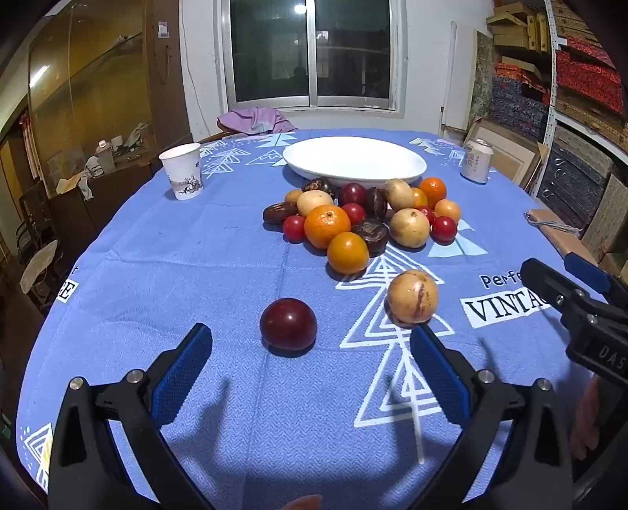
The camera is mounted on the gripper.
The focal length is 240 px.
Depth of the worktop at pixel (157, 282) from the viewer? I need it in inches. 8.5 inches
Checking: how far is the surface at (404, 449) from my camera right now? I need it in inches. 4.1 inches
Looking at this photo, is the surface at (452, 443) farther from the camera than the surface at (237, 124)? No
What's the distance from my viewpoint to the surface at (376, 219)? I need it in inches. 10.9 inches
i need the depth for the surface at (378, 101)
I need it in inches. 52.2 inches
